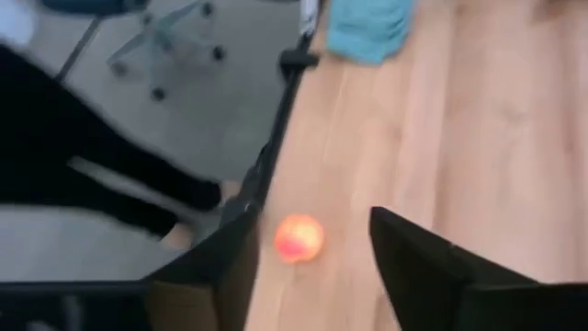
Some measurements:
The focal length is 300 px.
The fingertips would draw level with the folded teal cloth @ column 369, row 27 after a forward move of 37.1 cm.
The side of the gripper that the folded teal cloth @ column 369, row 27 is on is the right.
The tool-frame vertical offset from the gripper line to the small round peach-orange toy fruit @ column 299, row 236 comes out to 11.9 cm down.
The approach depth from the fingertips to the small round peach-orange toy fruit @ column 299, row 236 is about 16.8 cm.
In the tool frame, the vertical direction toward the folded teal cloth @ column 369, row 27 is up.
